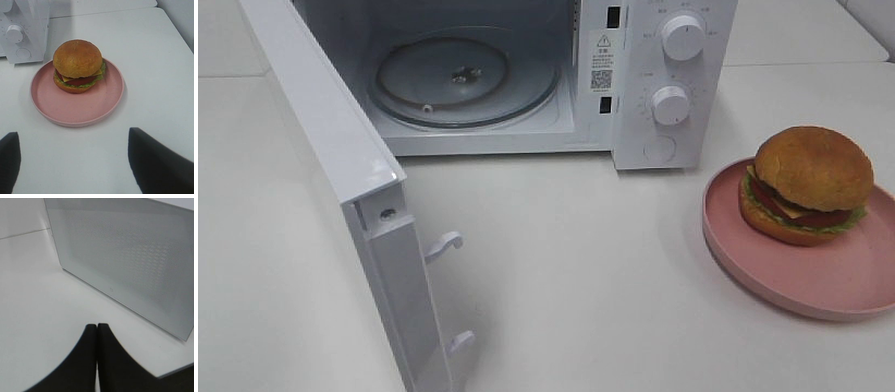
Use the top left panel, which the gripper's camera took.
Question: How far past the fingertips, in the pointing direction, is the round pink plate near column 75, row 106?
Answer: About 30.4 centimeters.

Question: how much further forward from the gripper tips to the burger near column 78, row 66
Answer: About 30.3 centimeters.

